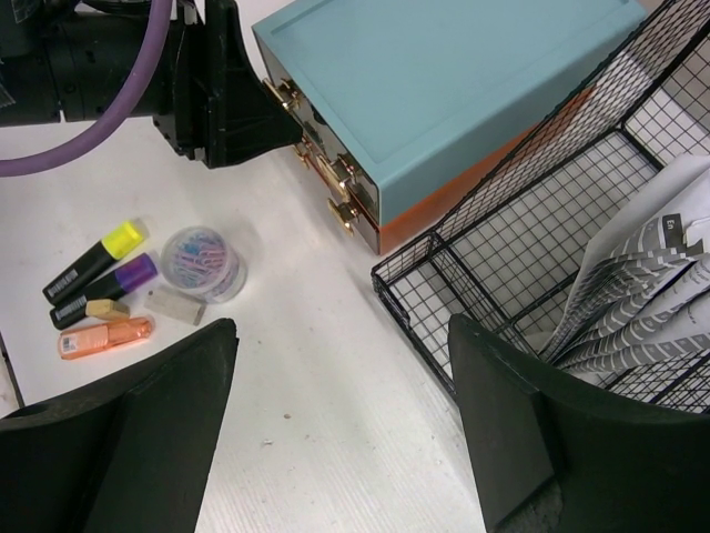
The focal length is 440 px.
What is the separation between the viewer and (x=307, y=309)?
407 mm

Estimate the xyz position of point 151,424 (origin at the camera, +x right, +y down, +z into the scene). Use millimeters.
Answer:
(-42, 31, 88)

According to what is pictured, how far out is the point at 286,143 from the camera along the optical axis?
1.091 feet

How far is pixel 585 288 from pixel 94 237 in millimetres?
442

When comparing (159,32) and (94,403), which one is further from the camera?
(159,32)

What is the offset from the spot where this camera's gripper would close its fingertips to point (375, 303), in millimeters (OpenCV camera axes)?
(22, 12, 255)

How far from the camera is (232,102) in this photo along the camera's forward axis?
27.6 cm

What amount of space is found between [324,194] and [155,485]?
368 mm

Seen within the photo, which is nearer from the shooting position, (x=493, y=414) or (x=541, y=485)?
(x=541, y=485)

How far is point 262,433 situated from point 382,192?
0.236 m

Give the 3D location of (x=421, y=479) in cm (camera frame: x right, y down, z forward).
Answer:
(5.3, 17.3, 36.1)

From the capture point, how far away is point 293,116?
356 millimetres

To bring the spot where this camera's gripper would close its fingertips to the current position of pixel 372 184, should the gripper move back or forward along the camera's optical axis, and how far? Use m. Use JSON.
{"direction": "forward", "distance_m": 0.132}

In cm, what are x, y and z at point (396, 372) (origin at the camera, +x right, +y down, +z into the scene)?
(3.5, 9.1, 38.6)

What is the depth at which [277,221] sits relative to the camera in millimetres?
433

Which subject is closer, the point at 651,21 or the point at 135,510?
the point at 135,510

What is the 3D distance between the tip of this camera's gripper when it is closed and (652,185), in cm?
13.7

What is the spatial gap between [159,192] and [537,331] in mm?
393

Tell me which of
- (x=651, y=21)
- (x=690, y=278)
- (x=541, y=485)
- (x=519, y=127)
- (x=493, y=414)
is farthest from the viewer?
(x=519, y=127)

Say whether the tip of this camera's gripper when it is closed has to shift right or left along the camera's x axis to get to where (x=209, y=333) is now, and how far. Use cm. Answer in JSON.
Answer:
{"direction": "left", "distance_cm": 3.7}

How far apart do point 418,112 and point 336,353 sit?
0.215 meters

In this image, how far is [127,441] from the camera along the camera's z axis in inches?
3.09

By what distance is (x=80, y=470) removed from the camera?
0.066 m

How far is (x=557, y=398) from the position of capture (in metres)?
0.076

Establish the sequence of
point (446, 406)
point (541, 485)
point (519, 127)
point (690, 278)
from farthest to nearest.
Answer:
point (446, 406)
point (519, 127)
point (690, 278)
point (541, 485)

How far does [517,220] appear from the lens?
41.7 cm

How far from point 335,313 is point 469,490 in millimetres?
186
